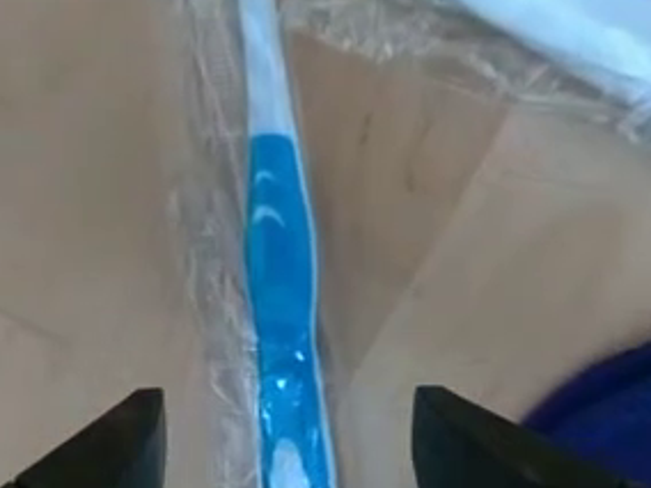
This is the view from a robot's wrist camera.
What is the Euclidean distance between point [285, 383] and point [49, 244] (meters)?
0.049 m

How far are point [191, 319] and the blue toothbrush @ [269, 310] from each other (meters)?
0.017 m

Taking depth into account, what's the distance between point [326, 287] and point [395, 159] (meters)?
0.024 m

